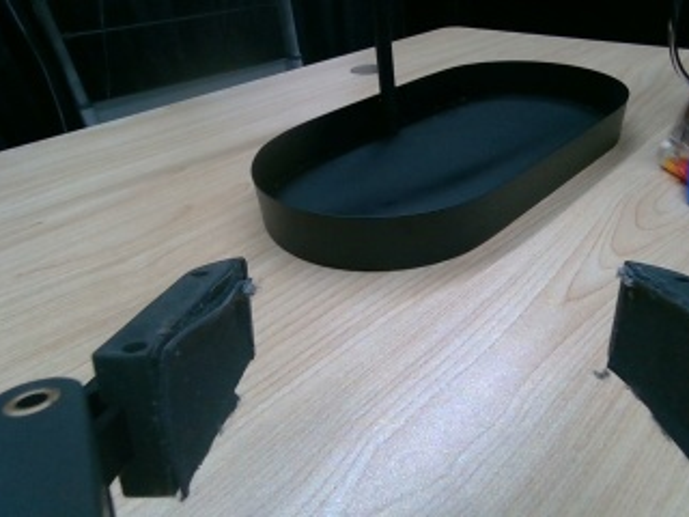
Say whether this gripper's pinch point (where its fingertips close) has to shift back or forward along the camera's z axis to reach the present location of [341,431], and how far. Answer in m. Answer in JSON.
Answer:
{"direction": "forward", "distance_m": 0.051}

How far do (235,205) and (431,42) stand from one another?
1.542 ft

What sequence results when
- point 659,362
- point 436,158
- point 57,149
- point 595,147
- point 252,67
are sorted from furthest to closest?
point 252,67
point 57,149
point 436,158
point 595,147
point 659,362

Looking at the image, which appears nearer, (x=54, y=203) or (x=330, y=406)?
(x=330, y=406)

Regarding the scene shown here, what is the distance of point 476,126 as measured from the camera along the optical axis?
37.2 cm

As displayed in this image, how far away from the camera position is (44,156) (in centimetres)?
42.8

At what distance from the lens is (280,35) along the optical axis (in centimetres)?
178.2

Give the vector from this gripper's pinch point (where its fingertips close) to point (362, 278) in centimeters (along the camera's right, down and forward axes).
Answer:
(-1.0, 0.2, 11.7)

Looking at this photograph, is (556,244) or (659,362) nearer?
(659,362)

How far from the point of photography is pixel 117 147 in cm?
42.4

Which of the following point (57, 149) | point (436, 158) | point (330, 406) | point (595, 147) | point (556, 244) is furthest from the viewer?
point (57, 149)

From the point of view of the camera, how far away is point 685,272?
0.661 feet

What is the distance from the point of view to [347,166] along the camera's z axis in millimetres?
334

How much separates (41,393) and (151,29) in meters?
1.828

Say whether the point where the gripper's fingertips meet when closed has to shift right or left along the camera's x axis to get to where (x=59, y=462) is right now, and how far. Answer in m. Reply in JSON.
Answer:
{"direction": "left", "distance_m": 0.051}

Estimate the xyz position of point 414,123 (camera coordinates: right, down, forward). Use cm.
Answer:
(5.9, -11.2, 38.5)

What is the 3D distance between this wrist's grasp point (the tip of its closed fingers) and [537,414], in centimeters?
8.0

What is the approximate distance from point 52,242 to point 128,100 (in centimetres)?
150.5

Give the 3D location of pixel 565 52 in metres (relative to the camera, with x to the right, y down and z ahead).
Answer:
(0.261, -0.243, 0.529)

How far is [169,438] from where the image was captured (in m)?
0.070

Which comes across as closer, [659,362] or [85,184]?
[659,362]

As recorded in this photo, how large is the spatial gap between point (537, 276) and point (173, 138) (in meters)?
0.341

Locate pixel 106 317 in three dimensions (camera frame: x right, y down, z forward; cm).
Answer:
(-11.2, 2.8, 23.1)

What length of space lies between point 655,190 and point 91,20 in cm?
173.9

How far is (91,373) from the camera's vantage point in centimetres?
20.2

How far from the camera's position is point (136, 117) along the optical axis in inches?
19.27

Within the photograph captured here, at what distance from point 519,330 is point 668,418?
11.5 cm
